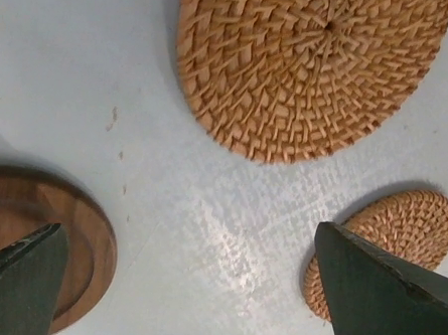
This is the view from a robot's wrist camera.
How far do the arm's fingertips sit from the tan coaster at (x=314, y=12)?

My estimate: 3.3 in.

